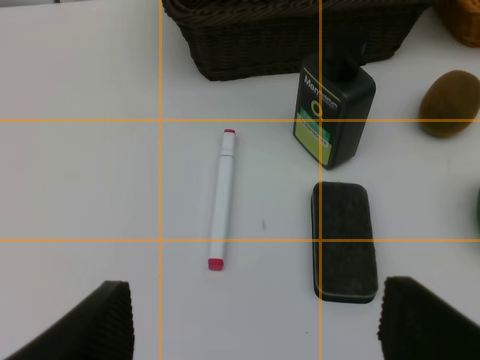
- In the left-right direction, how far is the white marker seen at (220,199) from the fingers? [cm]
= left 2.3
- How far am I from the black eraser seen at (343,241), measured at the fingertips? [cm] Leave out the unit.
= 27.2
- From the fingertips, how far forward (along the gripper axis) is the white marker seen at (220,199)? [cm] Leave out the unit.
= 27.9
